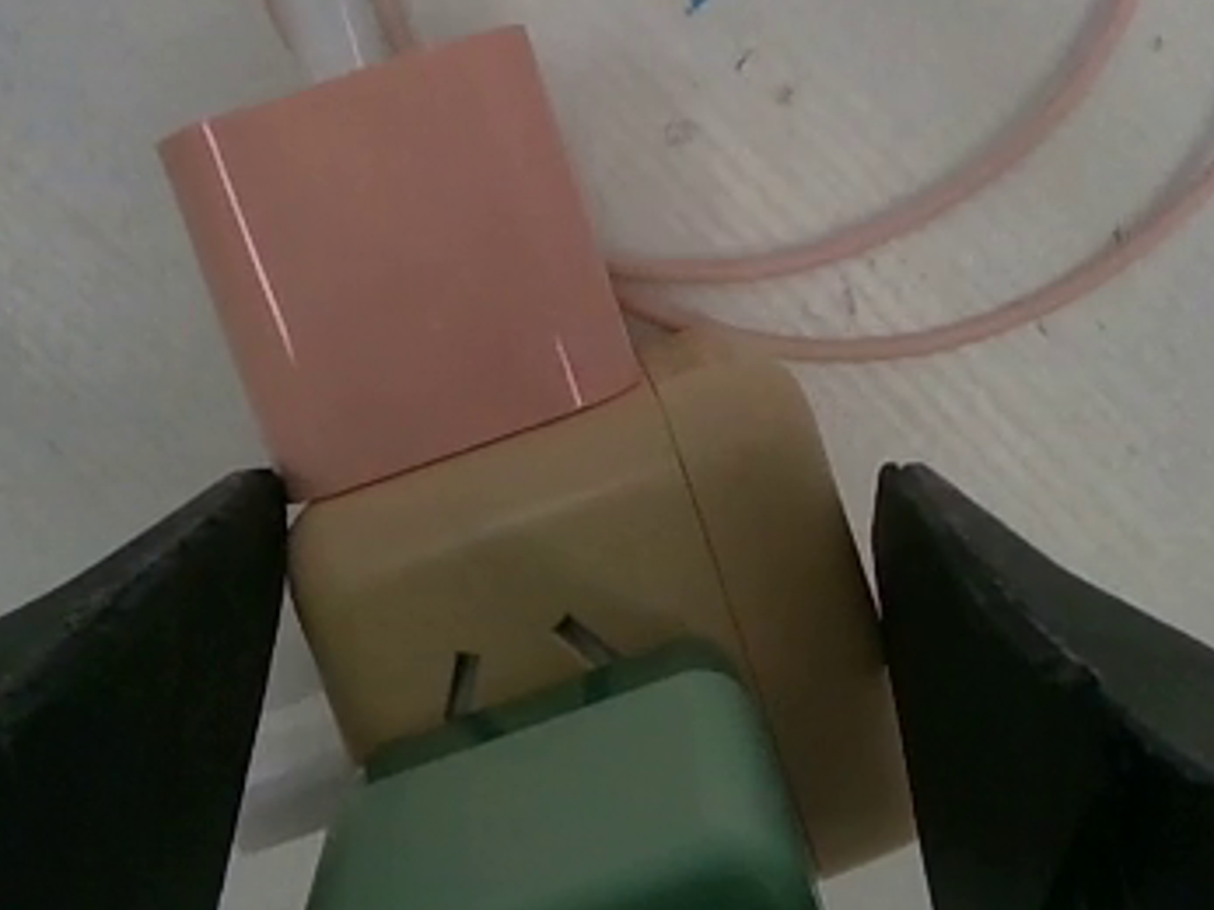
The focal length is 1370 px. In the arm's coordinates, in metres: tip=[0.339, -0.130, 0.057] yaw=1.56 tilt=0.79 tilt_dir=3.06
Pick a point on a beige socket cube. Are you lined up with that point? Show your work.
Beige socket cube: pixel (673, 512)
Spot straight below the gripper: (583, 495)
Error right in the picture ~ 0.008 m
Error up in the picture ~ 0.000 m
Picture right, in the arm's axes = (cos(yaw), sin(yaw)) = (cos(1.56), sin(1.56)) = (0.011, 1.000)
Picture up, in the arm's axes = (-sin(yaw), cos(yaw)) = (-1.000, 0.011)
Move = error right * picture right + error up * picture up = 0.008 * (0.011, 1.000) + 0.000 * (-1.000, 0.011) = (0.000, 0.008) m
Goal = tip + move = (0.339, -0.130) + (0.000, 0.008) = (0.339, -0.122) m
Length of the move = sqrt(0.000**2 + 0.008**2) = 0.008 m
Lined up (within 0.02 m)? 0.008 < 0.02, so yes
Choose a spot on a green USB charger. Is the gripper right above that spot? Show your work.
Green USB charger: pixel (561, 904)
Spot straight below the gripper: (583, 495)
Error right in the picture ~ -0.004 m
Error up in the picture ~ -0.021 m
Picture right, in the arm's axes = (cos(yaw), sin(yaw)) = (cos(1.56), sin(1.56)) = (0.011, 1.000)
Picture up, in the arm's axes = (-sin(yaw), cos(yaw)) = (-1.000, 0.011)
Move = error right * picture right + error up * picture up = -0.004 * (0.011, 1.000) + (-0.021) * (-1.000, 0.011) = (0.021, -0.004) m
Goal = tip + move = (0.339, -0.130) + (0.021, -0.004) = (0.360, -0.134) m
Length of the move = sqrt(0.021**2 + (-0.004)**2) = 0.021 m
Lined up (within 0.02 m)? 0.021 >= 0.02, so no
